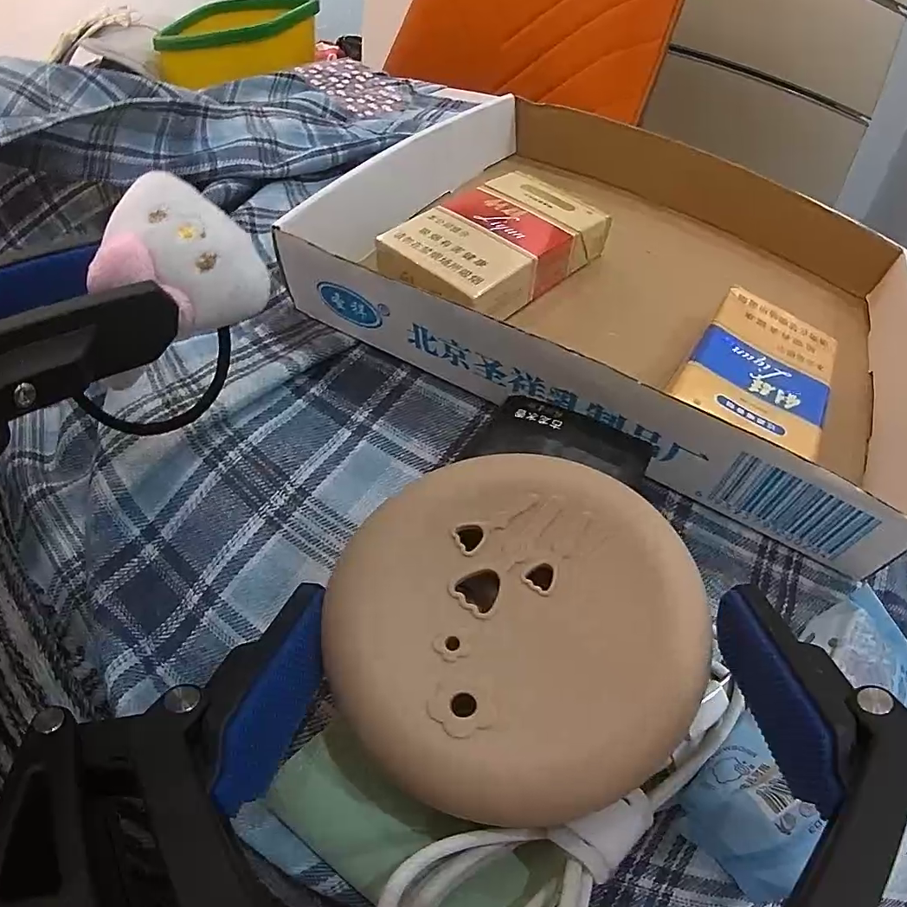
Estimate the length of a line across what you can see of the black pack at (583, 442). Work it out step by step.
True span ≈ 4.9 cm
Opposite edges: (484, 427), (652, 454)
Span in pixels = sqrt((652 - 484)^2 + (454 - 427)^2) = 170 px
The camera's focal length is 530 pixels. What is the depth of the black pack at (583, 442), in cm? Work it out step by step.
Depth = focal length * true span / span in pixels = 530 * 4.9 / 170 = 15.3 cm
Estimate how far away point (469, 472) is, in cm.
11.8
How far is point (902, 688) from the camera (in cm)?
10.3
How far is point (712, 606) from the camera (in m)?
0.143
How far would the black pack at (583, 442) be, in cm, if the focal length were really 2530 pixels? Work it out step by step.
Depth = focal length * true span / span in pixels = 2530 * 4.9 / 170 = 72.9 cm
